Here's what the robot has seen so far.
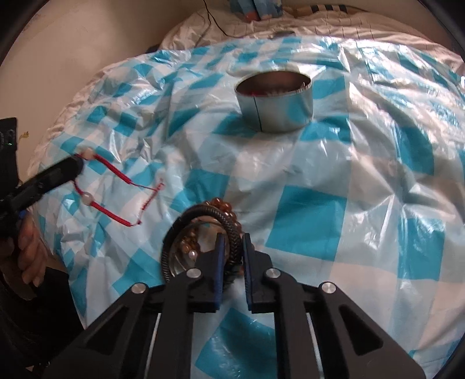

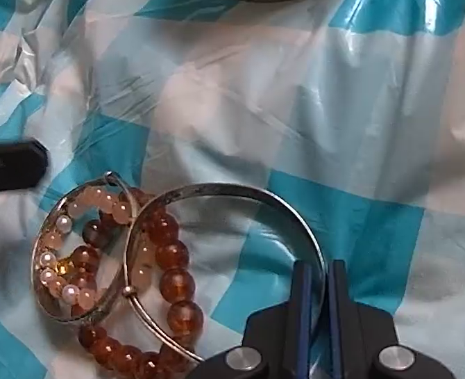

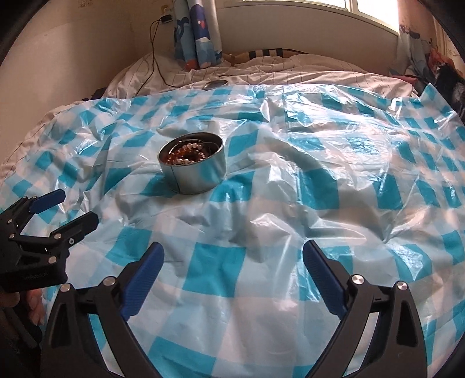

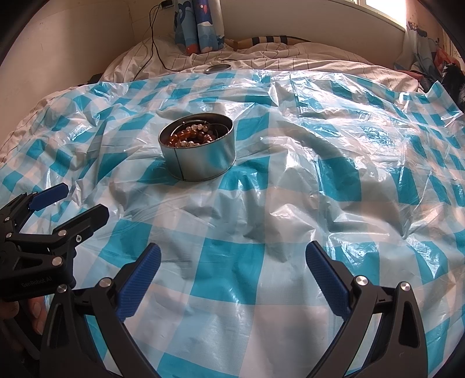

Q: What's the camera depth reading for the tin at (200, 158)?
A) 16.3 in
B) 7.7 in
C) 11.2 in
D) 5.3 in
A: B) 7.7 in
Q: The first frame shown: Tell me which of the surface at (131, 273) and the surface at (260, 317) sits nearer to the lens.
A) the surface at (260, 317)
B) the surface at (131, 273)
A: A) the surface at (260, 317)
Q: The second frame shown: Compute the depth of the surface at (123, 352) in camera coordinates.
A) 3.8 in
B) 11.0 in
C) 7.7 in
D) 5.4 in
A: D) 5.4 in
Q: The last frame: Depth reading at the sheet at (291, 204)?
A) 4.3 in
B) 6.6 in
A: B) 6.6 in
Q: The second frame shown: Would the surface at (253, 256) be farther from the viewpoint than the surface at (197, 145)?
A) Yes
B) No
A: B) No
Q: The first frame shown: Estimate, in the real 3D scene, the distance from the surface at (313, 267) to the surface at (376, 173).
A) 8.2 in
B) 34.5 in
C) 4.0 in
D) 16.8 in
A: C) 4.0 in
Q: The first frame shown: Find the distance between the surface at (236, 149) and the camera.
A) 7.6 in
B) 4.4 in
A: A) 7.6 in
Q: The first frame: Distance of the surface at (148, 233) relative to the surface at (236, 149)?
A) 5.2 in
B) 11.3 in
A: A) 5.2 in
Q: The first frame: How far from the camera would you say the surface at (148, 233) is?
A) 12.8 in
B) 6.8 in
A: B) 6.8 in
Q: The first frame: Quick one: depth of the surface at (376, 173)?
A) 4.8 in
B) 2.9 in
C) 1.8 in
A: A) 4.8 in
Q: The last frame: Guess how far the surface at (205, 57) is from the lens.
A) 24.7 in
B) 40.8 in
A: A) 24.7 in
